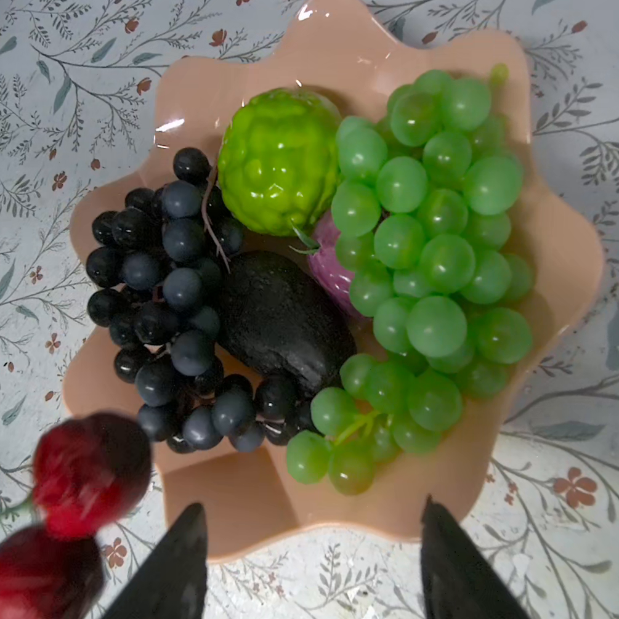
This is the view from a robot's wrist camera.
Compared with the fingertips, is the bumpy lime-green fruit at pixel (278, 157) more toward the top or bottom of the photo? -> Top.
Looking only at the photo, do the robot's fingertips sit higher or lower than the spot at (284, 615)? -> Higher.
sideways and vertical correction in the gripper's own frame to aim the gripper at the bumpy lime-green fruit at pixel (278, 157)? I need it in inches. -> 0.6 in left and 2.1 in up.
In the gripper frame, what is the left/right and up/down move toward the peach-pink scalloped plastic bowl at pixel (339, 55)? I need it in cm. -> 1.6 cm right and 9.3 cm up.
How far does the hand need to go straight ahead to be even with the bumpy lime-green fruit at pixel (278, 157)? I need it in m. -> Approx. 0.131 m.
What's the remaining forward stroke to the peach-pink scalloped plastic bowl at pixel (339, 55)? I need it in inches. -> Approx. 7.6 in.
